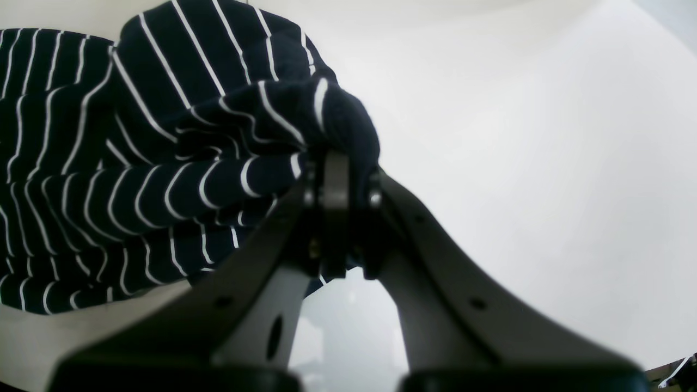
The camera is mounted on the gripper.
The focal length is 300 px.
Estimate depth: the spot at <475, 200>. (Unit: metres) about 0.287 m
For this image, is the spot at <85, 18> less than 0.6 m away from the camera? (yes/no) yes
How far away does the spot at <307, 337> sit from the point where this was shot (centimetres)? about 29.1 cm
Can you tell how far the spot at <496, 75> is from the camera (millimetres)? about 279 mm
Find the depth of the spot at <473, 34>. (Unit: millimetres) about 275 mm
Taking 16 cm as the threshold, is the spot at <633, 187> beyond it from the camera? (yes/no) yes
